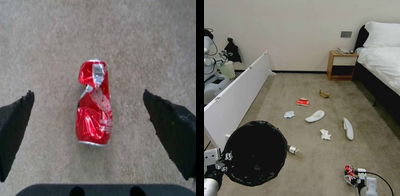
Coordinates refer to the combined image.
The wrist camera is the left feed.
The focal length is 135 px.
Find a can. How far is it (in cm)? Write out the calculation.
Position in the image: (95, 107)
Opposite edges: (78, 101), (110, 103)
Size in pixels = sqrt((110 - 78)^2 + (103 - 101)^2) = 32 px
Real size: about 5.7 cm
Distance from the camera = focal length * real size / size in pixels = 135 * 5.7 / 32 = 24.0 cm
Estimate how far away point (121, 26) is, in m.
0.355
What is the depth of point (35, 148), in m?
0.254
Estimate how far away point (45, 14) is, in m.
0.364
